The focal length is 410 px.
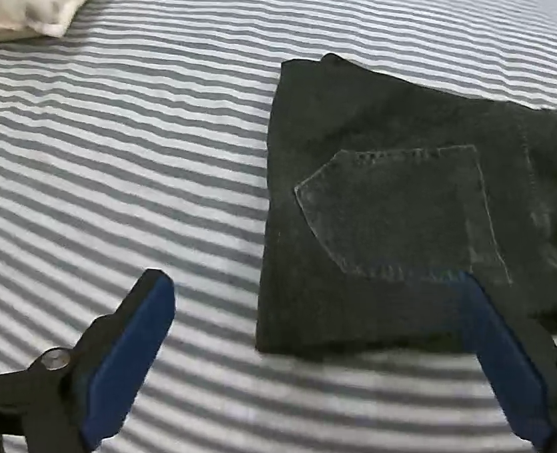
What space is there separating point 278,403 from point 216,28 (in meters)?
0.38

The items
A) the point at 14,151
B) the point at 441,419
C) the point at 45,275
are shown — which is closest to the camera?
the point at 441,419

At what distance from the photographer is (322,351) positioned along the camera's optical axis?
9.15 inches

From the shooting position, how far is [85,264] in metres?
0.27

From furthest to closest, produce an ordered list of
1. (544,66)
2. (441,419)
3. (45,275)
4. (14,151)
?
(544,66) → (14,151) → (45,275) → (441,419)

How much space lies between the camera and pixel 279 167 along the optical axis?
11.20 inches

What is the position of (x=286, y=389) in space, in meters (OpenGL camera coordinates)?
(0.003, -0.094, -0.223)

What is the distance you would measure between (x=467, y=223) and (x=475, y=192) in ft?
0.09

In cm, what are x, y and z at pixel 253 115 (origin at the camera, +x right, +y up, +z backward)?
(-2.2, 9.3, -33.7)

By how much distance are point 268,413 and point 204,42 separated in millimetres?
358

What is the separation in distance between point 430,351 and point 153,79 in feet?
1.09

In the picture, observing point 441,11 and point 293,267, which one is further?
point 441,11

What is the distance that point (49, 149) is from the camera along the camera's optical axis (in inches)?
12.65

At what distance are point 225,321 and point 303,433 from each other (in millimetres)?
82

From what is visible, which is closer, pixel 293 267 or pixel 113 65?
pixel 293 267

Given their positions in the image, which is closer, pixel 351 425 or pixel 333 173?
pixel 351 425

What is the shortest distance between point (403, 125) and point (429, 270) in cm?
12.3

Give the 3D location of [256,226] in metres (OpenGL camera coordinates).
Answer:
(-0.015, 0.000, -0.281)

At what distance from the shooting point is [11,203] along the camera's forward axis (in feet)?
0.96

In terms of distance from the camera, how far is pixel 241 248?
10.72 inches

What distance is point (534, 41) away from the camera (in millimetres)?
409

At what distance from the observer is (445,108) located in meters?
0.31

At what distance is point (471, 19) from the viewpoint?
43.0cm
